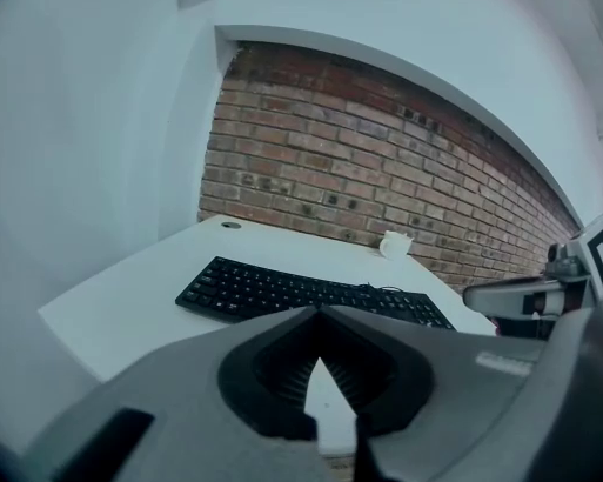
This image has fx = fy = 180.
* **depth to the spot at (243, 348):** 0.067 m
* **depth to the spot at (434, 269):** 0.713 m
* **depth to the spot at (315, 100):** 0.510 m
